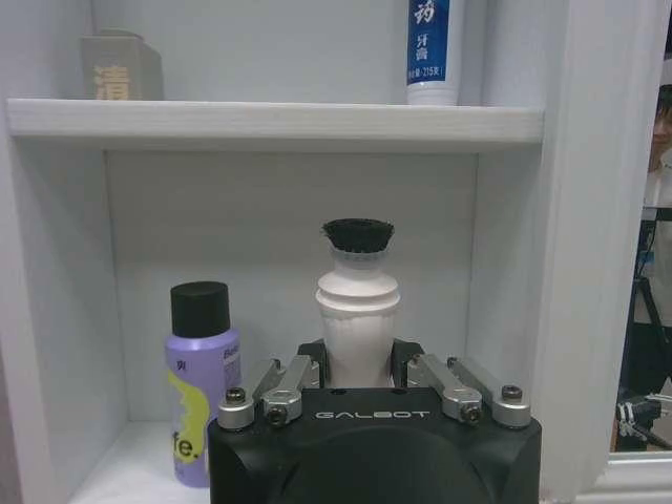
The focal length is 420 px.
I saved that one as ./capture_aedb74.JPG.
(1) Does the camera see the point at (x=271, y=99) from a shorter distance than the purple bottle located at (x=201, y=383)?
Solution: nope
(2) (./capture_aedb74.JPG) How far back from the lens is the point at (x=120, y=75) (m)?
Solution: 0.225 m
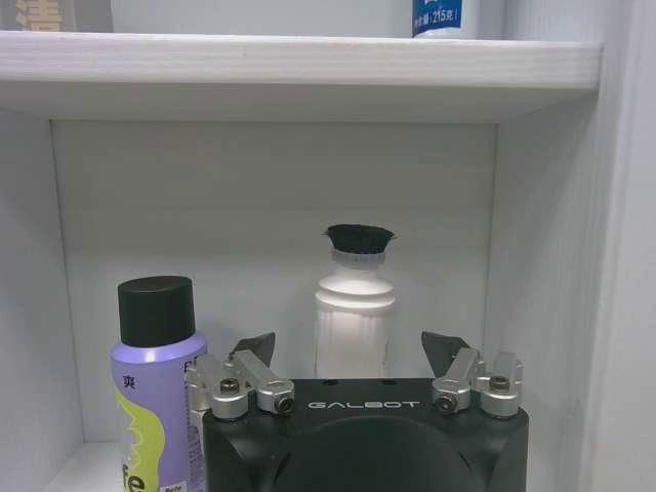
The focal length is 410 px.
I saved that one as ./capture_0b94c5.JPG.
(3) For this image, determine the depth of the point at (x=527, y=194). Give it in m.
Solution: 0.208 m
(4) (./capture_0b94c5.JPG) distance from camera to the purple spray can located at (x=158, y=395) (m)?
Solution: 0.186 m
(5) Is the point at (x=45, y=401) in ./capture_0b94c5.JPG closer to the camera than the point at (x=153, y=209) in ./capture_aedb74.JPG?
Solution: yep
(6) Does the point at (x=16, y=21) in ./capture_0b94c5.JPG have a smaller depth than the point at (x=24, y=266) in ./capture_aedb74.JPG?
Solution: yep
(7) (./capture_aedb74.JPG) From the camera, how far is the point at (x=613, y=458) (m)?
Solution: 0.234 m
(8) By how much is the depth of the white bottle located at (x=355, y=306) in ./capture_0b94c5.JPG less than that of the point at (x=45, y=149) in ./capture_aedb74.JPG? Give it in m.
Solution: 0.033 m
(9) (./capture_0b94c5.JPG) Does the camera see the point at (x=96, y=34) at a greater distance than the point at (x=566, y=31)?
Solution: nope
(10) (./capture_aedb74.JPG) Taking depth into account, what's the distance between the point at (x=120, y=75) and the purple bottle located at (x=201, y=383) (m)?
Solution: 0.180 m
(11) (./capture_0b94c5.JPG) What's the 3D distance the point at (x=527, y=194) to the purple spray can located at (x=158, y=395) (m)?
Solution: 0.207 m
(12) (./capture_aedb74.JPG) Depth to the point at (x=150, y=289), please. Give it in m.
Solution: 0.309 m
